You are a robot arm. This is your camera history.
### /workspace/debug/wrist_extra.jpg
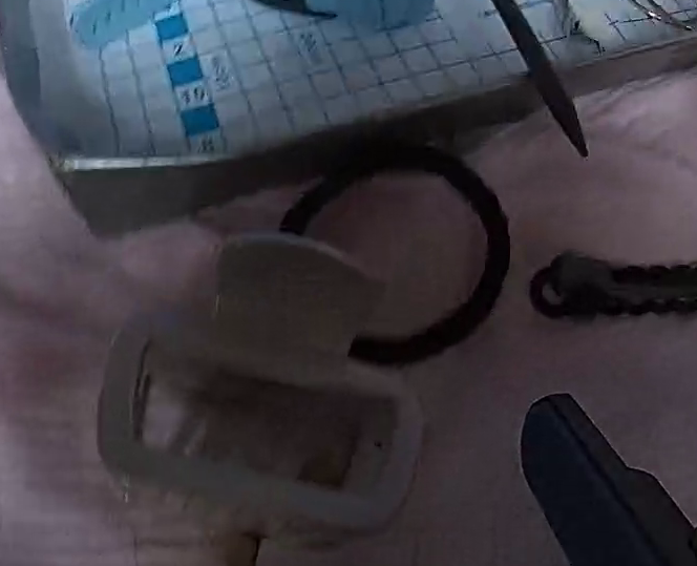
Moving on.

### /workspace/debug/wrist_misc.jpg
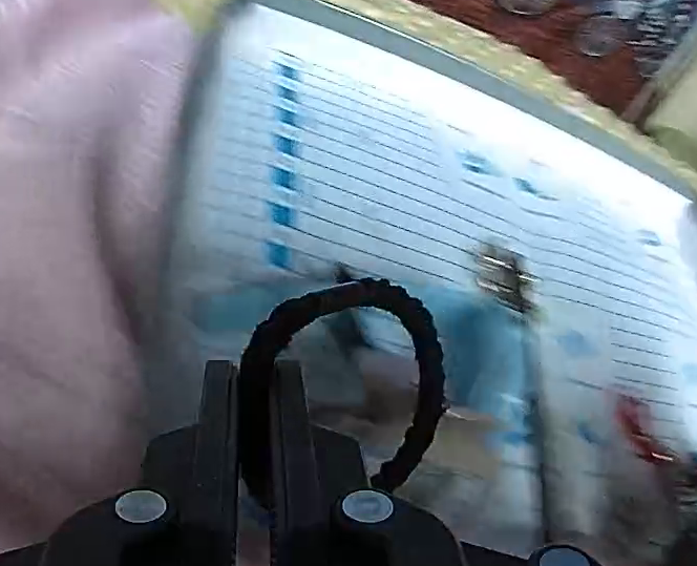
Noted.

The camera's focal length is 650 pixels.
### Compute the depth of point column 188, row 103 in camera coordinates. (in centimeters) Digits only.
21.9

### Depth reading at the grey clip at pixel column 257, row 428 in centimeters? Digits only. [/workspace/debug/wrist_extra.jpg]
13.6

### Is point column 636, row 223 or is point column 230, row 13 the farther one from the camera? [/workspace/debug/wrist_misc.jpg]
point column 636, row 223

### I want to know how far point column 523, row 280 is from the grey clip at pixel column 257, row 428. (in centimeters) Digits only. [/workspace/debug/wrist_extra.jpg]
7.3

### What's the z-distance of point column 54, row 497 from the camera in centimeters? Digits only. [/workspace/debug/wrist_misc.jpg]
14.4

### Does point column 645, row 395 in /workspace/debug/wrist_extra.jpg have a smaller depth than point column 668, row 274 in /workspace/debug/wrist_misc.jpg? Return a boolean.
True

